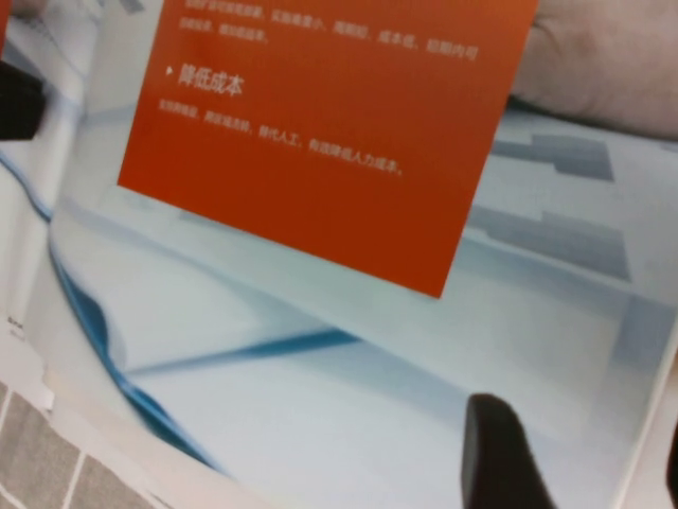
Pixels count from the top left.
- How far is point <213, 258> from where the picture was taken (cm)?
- The camera is 20.0 cm from point <213, 258>.
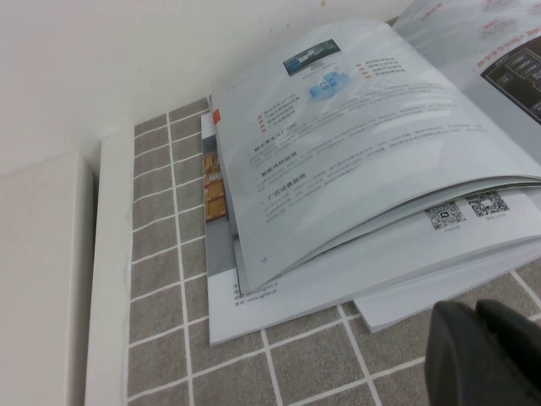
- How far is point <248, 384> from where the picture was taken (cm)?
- The camera is 27.5 cm from point <248, 384>.
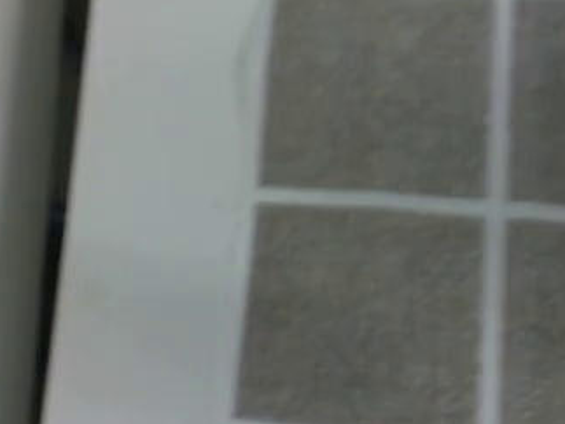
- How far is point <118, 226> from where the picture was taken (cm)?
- The camera is 19.7 cm from point <118, 226>.
